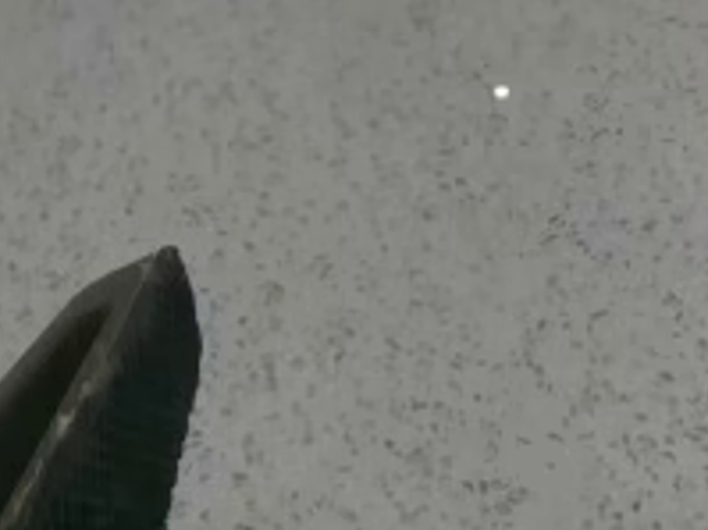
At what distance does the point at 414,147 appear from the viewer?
15.67 inches

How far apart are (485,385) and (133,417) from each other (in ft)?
0.73

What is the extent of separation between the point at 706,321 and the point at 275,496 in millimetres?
131

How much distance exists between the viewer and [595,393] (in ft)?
1.02

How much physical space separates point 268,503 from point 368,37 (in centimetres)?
20.9

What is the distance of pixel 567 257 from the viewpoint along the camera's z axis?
350mm

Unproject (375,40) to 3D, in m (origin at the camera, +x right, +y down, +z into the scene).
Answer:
(0.010, -0.085, 0.447)

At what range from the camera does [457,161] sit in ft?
1.28

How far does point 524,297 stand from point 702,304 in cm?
5.3

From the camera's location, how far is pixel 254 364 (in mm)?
341

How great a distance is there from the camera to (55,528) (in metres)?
0.09

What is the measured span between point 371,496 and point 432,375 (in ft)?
0.14

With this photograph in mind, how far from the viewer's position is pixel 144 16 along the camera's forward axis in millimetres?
484

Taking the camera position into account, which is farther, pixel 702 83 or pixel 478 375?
pixel 702 83

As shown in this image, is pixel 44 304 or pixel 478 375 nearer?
pixel 478 375

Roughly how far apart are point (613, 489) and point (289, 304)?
4.63 inches

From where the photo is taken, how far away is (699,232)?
0.35 meters

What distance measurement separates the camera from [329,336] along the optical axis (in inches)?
13.54

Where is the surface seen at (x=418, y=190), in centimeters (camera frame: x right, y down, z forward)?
(2.3, -2.4, 38.3)

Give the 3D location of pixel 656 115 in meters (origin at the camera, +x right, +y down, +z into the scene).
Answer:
(0.105, -0.052, 0.390)
